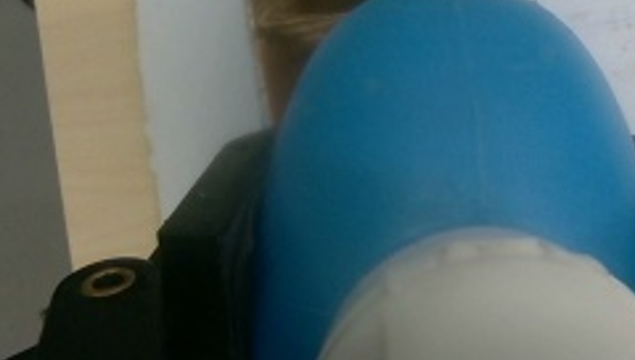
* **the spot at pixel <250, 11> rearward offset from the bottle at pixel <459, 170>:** 18.3 cm
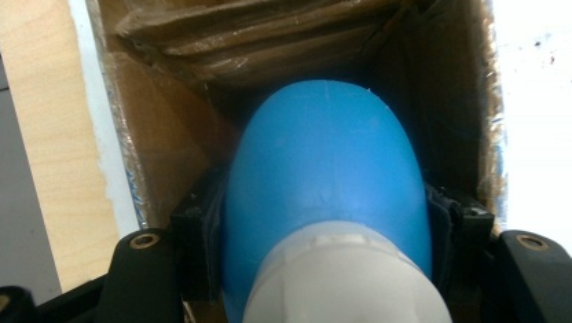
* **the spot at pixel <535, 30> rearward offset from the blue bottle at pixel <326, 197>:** 15.7 cm
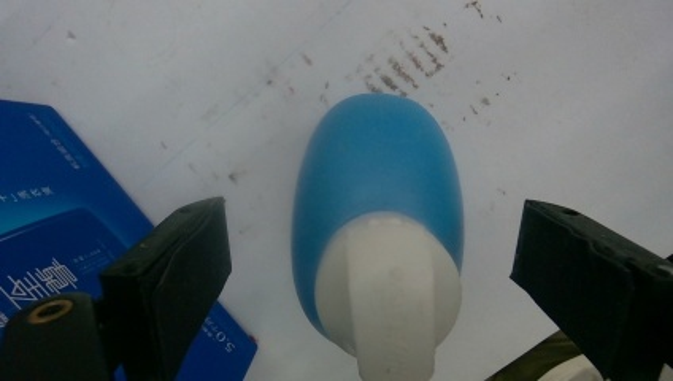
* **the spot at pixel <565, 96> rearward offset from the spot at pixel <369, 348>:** 18.1 cm
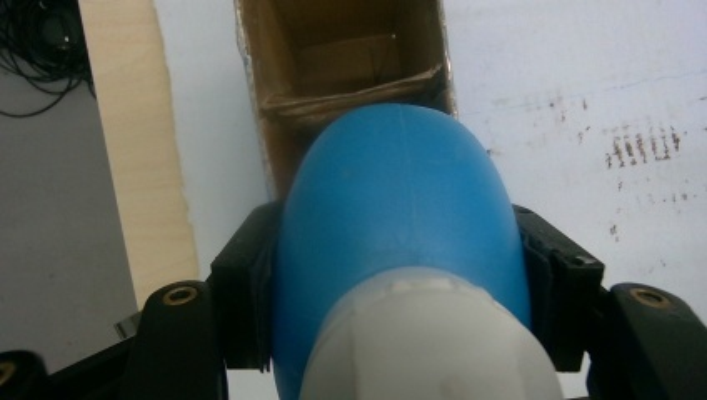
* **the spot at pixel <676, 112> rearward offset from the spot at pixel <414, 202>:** 27.0 cm
